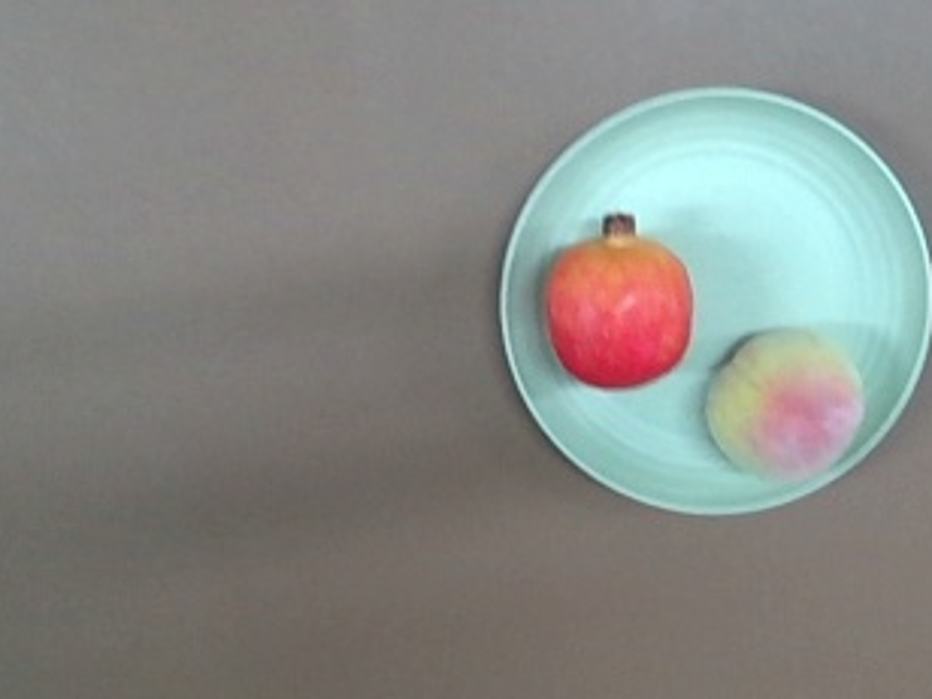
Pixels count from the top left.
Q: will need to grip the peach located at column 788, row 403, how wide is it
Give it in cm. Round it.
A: Roughly 8 centimetres.
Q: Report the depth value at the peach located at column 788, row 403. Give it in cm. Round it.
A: Approximately 58 centimetres.
